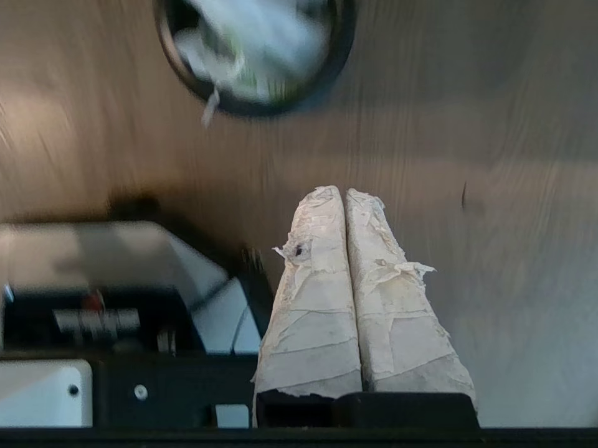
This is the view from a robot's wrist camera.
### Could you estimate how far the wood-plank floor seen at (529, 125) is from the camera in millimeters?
about 762 mm

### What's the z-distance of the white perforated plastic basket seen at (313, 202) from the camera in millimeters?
The camera can't see the white perforated plastic basket from here.

